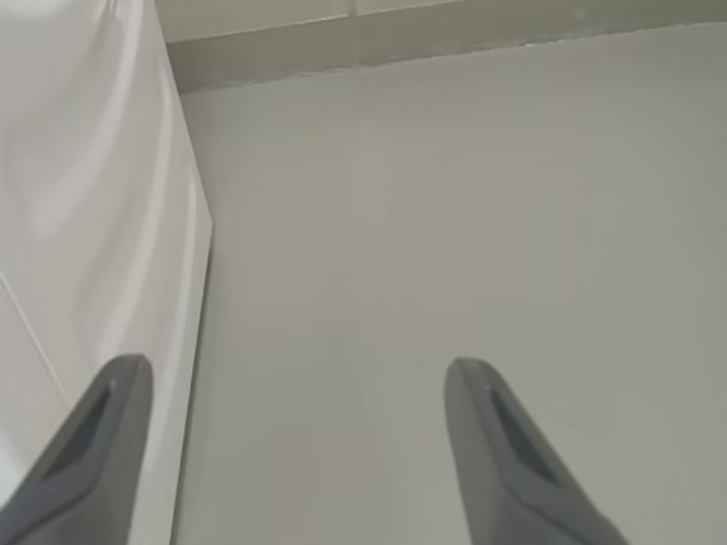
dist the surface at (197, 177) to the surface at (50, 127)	32.3 cm
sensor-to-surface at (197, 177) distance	65.7 cm
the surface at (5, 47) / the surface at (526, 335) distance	42.2 cm
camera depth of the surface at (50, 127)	33.5 cm
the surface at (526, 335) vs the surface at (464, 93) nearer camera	The surface at (526, 335)
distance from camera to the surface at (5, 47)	29.2 cm
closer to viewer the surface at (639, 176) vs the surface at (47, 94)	The surface at (47, 94)
